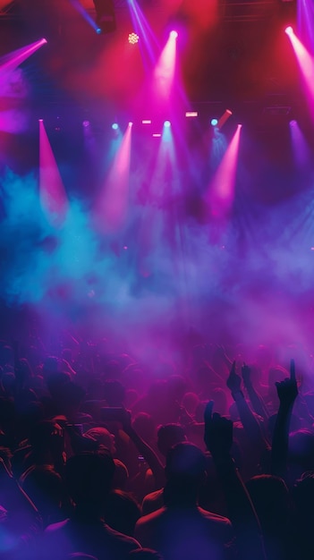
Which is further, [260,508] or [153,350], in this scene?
[153,350]

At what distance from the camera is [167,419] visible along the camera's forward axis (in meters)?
4.33

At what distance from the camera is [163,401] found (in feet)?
14.3

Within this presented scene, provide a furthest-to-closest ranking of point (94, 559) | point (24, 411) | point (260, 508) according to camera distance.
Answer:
point (24, 411) → point (260, 508) → point (94, 559)

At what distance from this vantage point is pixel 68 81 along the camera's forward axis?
26.2ft

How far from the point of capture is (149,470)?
313cm

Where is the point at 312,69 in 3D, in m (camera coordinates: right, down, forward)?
(2.46, -3.33, 7.79)

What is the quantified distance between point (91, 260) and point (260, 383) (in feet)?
26.3

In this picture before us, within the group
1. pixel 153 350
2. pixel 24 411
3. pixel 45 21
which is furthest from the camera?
pixel 153 350

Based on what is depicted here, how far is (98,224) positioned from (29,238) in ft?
5.79

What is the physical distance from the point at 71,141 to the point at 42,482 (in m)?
9.29

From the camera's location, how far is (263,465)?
289 cm

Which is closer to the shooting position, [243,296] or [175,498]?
[175,498]

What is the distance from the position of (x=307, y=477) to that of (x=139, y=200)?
10953mm

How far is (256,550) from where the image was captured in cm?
178

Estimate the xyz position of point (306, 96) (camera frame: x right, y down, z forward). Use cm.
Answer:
(241, -297, 795)

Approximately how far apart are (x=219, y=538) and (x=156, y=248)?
11.2m

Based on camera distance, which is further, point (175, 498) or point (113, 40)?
point (113, 40)

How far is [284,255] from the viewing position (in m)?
12.8

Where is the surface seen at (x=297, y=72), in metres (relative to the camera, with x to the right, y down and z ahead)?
(2.19, -3.24, 7.67)

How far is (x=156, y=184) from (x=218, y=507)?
1016 cm

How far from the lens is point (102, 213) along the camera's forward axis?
1254 cm

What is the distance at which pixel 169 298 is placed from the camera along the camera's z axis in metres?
13.2
